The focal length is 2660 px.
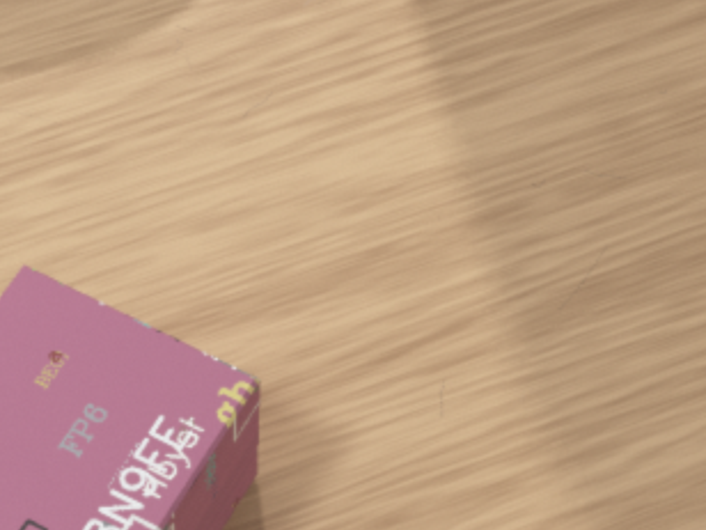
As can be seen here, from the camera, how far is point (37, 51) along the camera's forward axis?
55.2cm

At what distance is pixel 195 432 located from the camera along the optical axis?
1.521 feet

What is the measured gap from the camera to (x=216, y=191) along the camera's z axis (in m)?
0.535

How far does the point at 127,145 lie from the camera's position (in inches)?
21.28

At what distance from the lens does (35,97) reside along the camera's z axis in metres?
0.546
